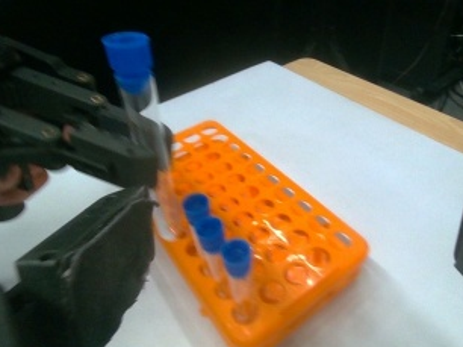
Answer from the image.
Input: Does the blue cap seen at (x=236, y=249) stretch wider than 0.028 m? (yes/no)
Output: No
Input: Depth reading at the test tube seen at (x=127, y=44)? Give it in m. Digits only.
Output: 0.121
